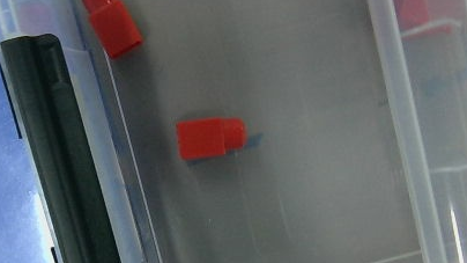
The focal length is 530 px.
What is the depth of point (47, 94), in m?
0.305
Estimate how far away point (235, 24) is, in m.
0.467
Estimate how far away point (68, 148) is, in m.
0.309
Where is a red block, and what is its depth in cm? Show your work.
Location: (118, 35)
Edges: (94, 27), (126, 9)
Span in pixels = √((126 - 94)² + (27 - 9)²) = 37 px
Physical span ≈ 3.0 cm
Depth = focal length · physical span / span in pixels = 530 · 3.0 / 37 = 43.0 cm
